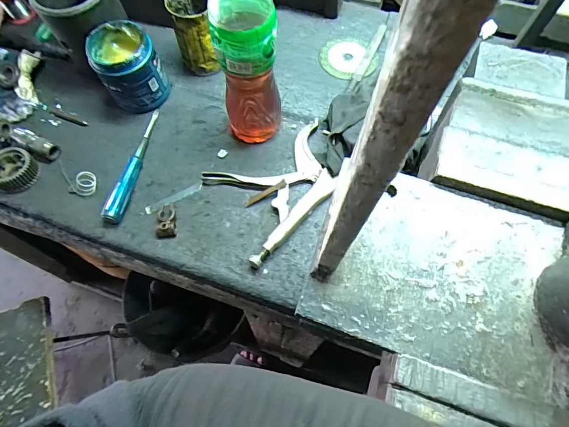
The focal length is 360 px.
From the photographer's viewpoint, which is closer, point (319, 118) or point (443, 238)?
point (443, 238)

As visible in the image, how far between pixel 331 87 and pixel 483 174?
426mm

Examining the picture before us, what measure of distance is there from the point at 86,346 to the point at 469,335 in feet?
4.509

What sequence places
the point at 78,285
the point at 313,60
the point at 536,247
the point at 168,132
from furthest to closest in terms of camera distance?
the point at 78,285, the point at 313,60, the point at 168,132, the point at 536,247

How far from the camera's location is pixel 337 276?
20.5cm

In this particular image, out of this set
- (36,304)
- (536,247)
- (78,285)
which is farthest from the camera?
(78,285)

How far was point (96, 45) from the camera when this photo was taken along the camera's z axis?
523 mm

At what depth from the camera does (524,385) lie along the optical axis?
187mm

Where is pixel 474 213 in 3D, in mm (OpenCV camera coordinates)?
(116, 0, 221)

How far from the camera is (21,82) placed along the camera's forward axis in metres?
0.577

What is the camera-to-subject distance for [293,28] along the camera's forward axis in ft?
2.161

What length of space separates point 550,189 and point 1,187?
2.223 ft

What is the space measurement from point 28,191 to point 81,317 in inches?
36.22

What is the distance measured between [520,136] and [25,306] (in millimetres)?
928

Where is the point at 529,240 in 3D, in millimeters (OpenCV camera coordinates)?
(146, 16, 215)

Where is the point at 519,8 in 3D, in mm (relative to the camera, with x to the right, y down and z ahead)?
(390, -340, 600)

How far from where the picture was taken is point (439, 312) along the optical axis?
200 millimetres

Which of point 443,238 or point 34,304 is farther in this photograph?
point 34,304

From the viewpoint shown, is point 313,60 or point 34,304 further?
point 34,304

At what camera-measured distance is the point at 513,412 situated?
0.556 feet

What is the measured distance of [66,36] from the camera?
21.14 inches

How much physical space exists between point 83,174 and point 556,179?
54.5 centimetres

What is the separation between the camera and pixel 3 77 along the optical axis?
574 millimetres
